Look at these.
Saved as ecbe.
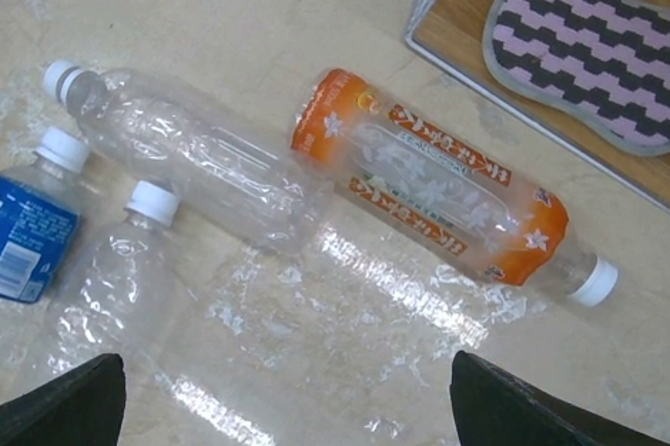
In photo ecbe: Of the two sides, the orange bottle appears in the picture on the right.
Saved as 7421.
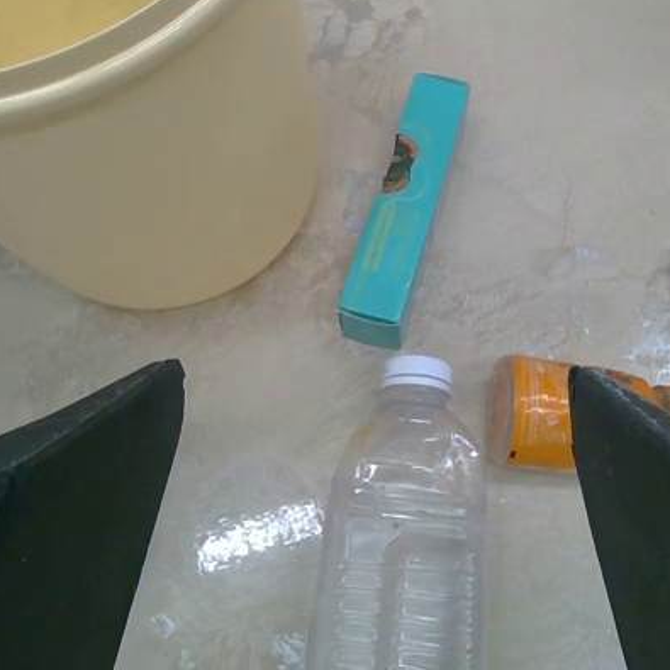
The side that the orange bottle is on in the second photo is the right.
